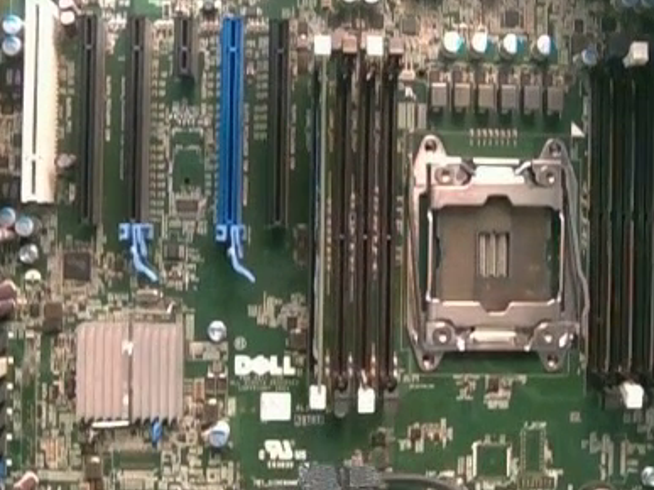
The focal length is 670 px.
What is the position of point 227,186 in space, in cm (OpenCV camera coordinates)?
(-4.3, -2.5, 28.5)

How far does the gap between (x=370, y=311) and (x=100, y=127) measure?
0.143m

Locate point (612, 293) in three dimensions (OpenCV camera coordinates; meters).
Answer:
(0.128, 0.021, 0.301)

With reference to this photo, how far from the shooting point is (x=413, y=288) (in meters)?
0.296

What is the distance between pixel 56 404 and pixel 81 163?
0.350 feet

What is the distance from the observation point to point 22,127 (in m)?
0.287

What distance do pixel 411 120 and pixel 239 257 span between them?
0.098 m

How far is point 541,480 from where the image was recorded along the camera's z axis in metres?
0.303

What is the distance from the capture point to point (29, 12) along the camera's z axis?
0.896 feet

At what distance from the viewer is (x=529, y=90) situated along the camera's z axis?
0.295m

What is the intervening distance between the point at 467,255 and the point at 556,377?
0.069 m

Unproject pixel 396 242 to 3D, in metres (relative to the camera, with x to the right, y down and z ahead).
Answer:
(0.030, -0.001, 0.296)

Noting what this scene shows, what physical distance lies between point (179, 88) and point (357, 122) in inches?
3.14

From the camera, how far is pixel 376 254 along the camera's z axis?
0.966 feet

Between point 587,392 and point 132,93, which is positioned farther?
point 587,392

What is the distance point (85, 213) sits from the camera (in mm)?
280

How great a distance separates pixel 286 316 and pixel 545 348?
0.377ft

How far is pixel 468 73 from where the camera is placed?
11.73 inches

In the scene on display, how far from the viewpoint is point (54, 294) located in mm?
289
